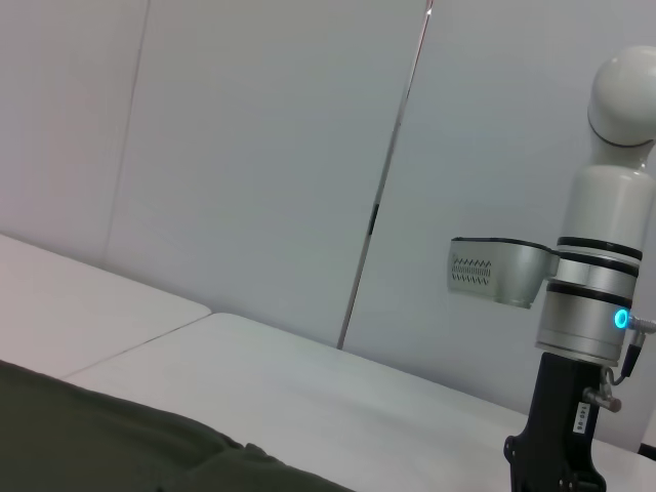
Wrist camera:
Question: I'd like the distance from the camera to pixel <312, 18>. No need to be exact.
Answer: 31 inches

Question: How far away does pixel <104, 114> sit from the point where this was shot? No need to be exact.
Answer: 35 inches

Question: Are the camera and pixel <339, 219> separated by more than 80 inches? Answer yes or no.
Answer: no

